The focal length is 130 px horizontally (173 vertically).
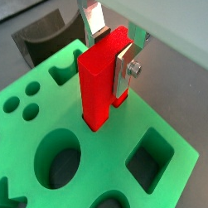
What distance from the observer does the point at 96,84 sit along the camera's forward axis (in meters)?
0.115

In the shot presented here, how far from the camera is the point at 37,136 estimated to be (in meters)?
0.154

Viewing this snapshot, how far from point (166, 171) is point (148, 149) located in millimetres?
53

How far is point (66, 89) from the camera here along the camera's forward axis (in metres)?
0.188

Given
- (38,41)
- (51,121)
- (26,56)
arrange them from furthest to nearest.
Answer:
(26,56)
(38,41)
(51,121)

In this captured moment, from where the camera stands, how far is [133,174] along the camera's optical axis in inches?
7.21

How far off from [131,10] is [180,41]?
0.098ft

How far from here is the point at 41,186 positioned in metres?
0.130

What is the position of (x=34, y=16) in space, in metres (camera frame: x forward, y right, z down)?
(0.368, -0.201, -0.189)

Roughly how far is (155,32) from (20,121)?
17.0 centimetres

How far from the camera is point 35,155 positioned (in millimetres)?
144

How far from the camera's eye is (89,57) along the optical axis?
0.383 feet

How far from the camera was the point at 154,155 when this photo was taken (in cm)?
18.7

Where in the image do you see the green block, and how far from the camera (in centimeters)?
(159, 195), 12.9 centimeters

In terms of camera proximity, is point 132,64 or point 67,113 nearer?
point 132,64

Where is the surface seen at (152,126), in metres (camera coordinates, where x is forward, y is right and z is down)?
(0.163, 0.061, 0.021)

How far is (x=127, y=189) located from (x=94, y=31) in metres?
0.124

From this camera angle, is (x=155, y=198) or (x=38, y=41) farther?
(x=38, y=41)
